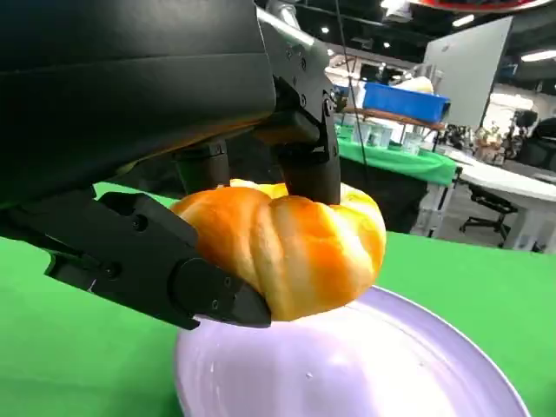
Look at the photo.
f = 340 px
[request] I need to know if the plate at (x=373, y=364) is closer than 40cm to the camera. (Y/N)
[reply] Y
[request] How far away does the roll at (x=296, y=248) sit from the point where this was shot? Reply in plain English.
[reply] 12.0cm or so.
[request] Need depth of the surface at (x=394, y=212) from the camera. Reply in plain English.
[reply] 96.5cm from the camera.
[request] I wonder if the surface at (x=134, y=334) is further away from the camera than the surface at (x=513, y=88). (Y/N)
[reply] N
